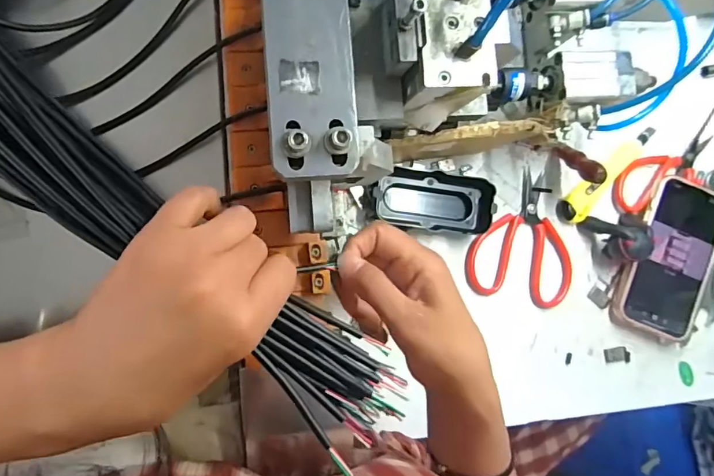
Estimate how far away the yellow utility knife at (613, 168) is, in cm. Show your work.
Edges: (558, 219), (655, 130)
Real span parallel to the image plane ≈ 13.0 cm
Span in pixels = √((655 − 558)² + (219 − 130)²) = 132 px
Focal length ≈ 460 px
Depth = focal length × real span ÷ span in pixels = 460 × 13.0 ÷ 132 = 45.3 cm
